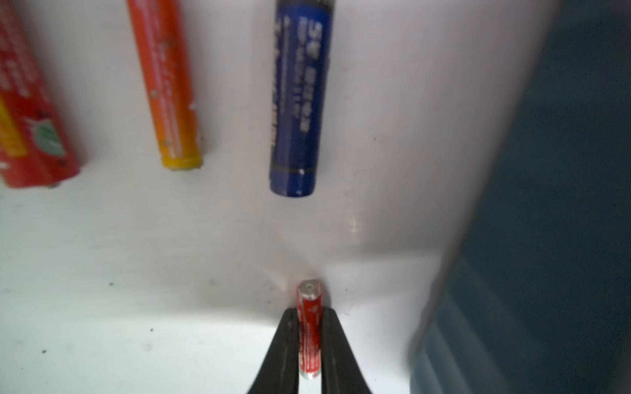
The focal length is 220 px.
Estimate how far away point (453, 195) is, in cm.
7.9
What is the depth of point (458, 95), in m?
0.07
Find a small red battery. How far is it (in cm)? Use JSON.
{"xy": [310, 289], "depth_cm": 8.5}
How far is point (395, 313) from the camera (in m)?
0.10
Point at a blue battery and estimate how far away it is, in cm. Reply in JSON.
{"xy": [303, 23], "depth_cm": 4.5}
